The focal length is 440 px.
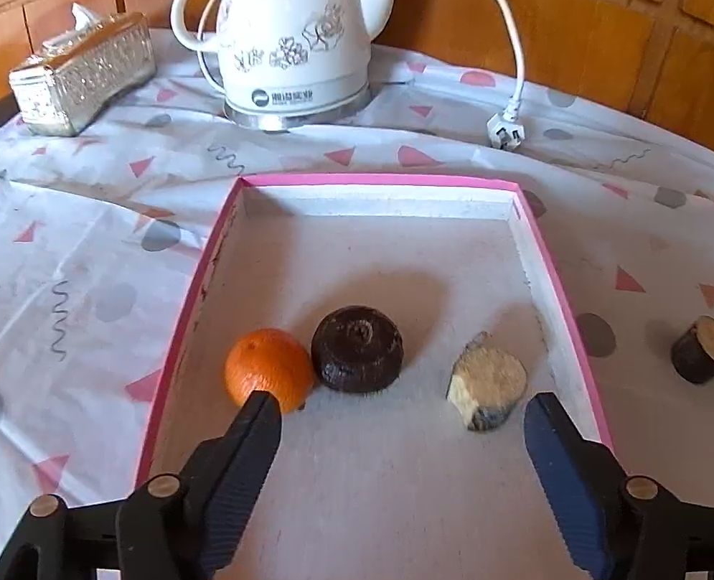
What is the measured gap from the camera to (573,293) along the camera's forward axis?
24.6cm

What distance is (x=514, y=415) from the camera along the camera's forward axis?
192mm

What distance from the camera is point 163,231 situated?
0.285 metres

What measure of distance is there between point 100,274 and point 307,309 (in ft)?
0.495

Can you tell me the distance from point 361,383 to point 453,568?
89mm

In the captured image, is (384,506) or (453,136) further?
(453,136)

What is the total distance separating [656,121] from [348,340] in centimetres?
42.4

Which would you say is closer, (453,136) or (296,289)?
(296,289)

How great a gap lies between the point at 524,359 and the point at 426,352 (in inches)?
2.00

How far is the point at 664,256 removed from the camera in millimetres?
275

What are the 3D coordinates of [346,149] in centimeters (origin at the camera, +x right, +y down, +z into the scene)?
(-1.0, -11.2, 34.2)

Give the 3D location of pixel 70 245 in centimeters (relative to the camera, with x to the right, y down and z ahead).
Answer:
(-21.6, -3.1, 28.0)

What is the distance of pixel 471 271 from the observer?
0.833ft

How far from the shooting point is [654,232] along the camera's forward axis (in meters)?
0.289

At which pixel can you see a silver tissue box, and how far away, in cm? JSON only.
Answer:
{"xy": [82, 75], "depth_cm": 38.7}

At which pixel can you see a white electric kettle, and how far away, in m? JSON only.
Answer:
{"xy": [293, 39], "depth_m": 0.320}

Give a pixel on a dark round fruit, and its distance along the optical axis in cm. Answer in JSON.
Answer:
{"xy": [356, 349], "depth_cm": 19.2}

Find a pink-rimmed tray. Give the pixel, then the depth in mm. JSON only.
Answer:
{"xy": [405, 259], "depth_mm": 261}

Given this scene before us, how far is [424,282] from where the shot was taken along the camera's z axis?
24.9cm

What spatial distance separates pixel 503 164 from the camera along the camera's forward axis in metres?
0.308

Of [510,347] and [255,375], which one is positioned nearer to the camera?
[255,375]
